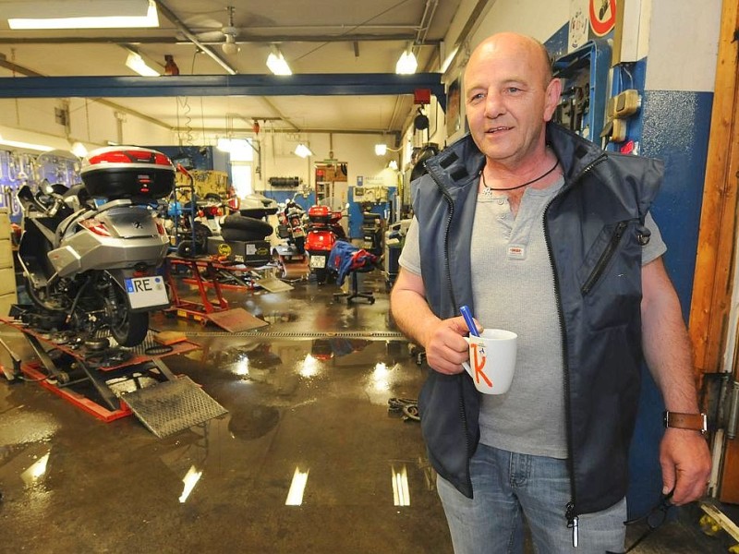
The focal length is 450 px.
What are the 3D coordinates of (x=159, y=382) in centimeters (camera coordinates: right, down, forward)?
(-151, 76, 322)

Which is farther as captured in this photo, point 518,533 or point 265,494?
point 265,494

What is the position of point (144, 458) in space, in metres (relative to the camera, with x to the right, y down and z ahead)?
(-1.25, 1.01, 2.49)

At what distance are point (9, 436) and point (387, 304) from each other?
4416mm

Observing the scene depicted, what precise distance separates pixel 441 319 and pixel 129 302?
251cm

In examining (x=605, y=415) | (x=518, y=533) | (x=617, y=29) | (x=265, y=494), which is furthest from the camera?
(x=265, y=494)

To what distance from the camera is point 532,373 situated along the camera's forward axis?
1.01m

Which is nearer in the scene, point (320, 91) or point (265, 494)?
point (265, 494)

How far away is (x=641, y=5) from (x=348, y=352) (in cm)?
340

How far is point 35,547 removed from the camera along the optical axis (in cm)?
184

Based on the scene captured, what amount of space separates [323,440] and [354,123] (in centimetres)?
1308

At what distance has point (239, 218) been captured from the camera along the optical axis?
571cm

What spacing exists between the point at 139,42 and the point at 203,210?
106 inches

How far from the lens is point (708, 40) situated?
1.69 m

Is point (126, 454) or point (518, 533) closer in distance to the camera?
point (518, 533)

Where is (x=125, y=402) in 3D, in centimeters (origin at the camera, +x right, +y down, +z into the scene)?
(-160, 82, 293)

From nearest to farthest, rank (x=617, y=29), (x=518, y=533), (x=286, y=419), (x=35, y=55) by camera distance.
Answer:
(x=518, y=533) < (x=617, y=29) < (x=286, y=419) < (x=35, y=55)

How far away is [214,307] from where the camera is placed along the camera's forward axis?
5.74 metres

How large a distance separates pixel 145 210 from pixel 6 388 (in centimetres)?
183

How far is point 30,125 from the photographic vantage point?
8.84 metres

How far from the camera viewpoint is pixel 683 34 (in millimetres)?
1675

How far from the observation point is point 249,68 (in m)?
8.75

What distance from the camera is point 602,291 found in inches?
36.4
